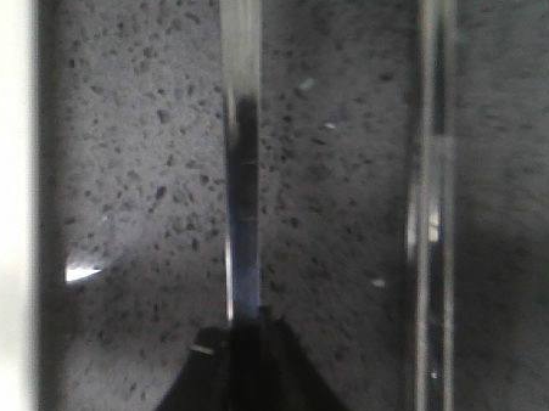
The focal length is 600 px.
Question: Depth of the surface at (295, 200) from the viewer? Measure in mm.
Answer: 153 mm

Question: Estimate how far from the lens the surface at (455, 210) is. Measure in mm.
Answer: 157 mm

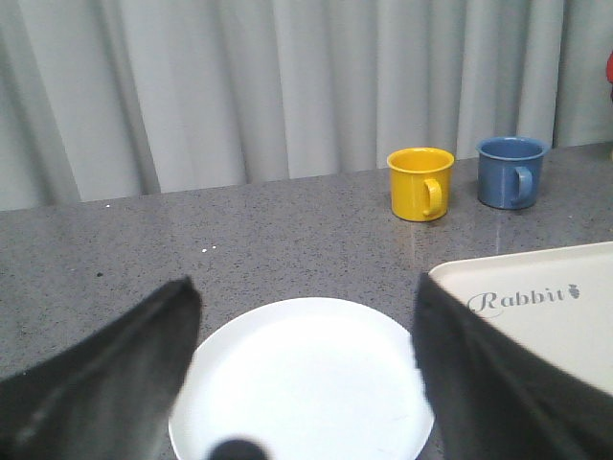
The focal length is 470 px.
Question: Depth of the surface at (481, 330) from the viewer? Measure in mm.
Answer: 87 mm

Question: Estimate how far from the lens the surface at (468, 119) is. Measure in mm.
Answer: 708 mm

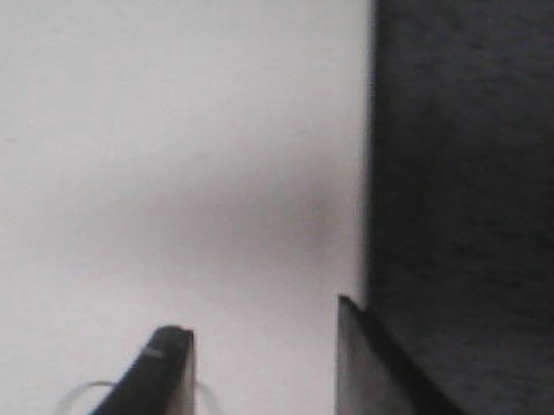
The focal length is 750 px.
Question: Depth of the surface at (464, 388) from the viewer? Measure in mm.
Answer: 210 mm

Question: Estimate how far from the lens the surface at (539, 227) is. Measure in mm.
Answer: 206 mm

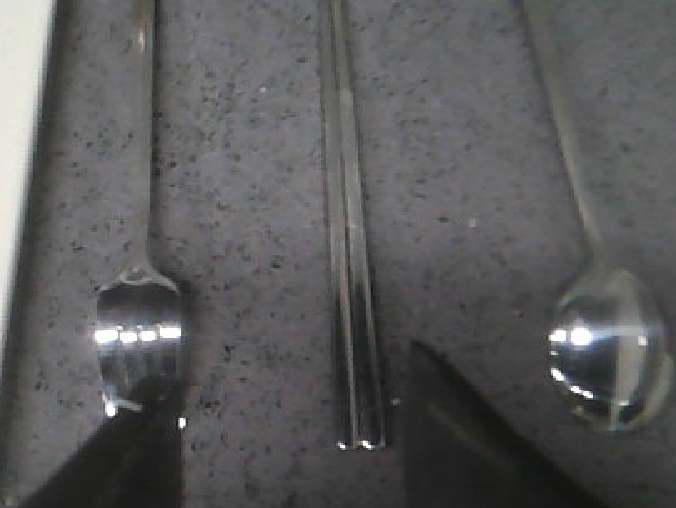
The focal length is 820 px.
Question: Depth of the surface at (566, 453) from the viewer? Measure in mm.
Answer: 248 mm

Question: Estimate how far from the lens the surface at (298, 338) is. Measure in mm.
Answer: 250 mm

